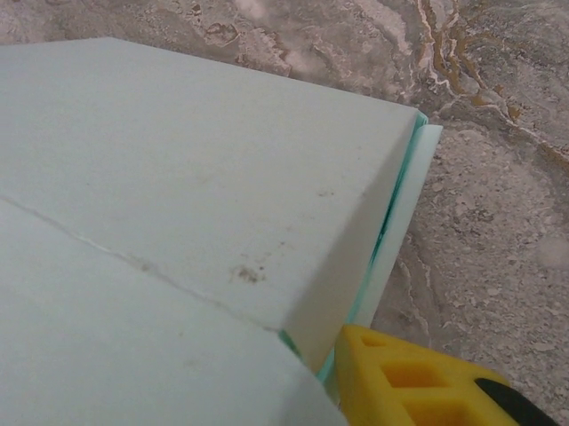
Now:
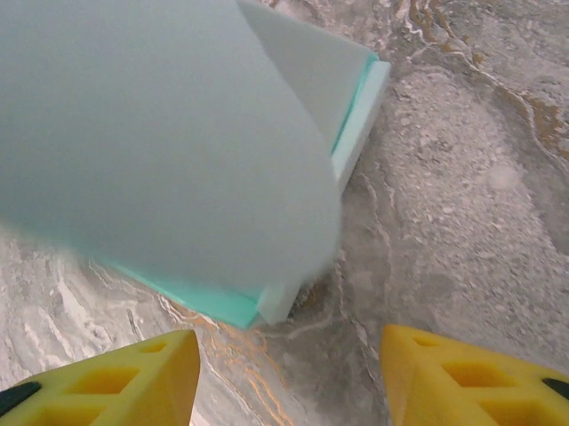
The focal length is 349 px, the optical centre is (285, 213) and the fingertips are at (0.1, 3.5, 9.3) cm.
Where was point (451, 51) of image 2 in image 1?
[483, 104]
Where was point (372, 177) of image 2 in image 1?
[403, 253]
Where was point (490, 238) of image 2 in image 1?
[546, 326]
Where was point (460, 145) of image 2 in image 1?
[503, 215]
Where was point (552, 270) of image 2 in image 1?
out of view
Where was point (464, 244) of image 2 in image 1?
[515, 333]
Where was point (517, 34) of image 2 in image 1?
[559, 82]
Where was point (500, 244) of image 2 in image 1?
[558, 334]
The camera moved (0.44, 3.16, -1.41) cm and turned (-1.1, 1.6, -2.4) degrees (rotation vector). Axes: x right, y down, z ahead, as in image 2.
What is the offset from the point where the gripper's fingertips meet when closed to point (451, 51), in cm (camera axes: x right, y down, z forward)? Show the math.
Same point in image 1: (483, 104)
Lens distortion: small
Without the rotation = (483, 104) rotated by (1.1, -1.6, 2.4) degrees = (476, 106)
Parallax in y = 106 - 51 = 55 px
Pixels from centre = 106 - 213 = -107 px
Depth = (focal length * move down - pixels from centre * move ahead) / parallax = (349 * 3.16 - (-107) * (-1.41)) / 55 = (1102.84 - 150.87) / 55 = 951.97 / 55 = 17.3 cm
Right of the camera: about 8.3 cm
Down from the camera: about -8.2 cm
Offset = (right, down, depth) - fingertips = (8.3, -8.2, 17.3) - (0.1, 3.5, 9.3) = (8.2, -11.7, 8.0) cm
Between the fingers? no
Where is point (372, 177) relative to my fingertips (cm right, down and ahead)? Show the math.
Same point in image 1: (403, 253)
Lens distortion: small
Without the rotation = (403, 253) rotated by (1.1, -1.6, 2.4) degrees = (390, 251)
Parallax in y = 251 - 177 = 74 px
Pixels from centre = 251 - 213 = 38 px
Depth = (focal length * move down - pixels from centre * move ahead) / parallax = (349 * 3.16 - 38 * (-1.41)) / 74 = (1102.84 - (-53.58)) / 74 = 1156.42 / 74 = 15.6 cm
Right of the camera = (x - centre x) * depth / focal length = (372 - 285) * 15.6 / 349 = 3.9 cm
Down from the camera = (y - centre y) * depth / focal length = (177 - 213) * 15.6 / 349 = -1.6 cm
Offset = (right, down, depth) - fingertips = (3.9, -1.6, 15.6) - (0.1, 3.5, 9.3) = (3.8, -5.1, 6.3) cm
Between the fingers? no
